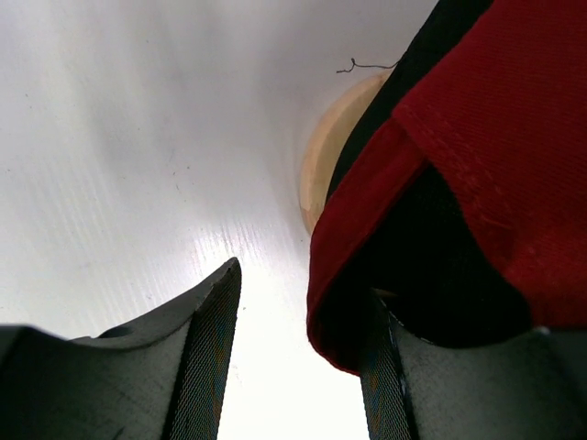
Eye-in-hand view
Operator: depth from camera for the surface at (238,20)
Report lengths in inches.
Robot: 7.9 in or so.
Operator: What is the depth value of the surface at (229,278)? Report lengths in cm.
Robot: I'd estimate 12.6 cm.
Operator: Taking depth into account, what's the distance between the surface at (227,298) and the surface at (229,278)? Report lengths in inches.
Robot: Somewhere around 0.3 in.
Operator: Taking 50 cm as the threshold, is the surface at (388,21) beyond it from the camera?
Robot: No.
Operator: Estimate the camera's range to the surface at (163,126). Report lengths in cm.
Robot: That's 20.3 cm.
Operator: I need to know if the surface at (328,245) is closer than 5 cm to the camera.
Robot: No.
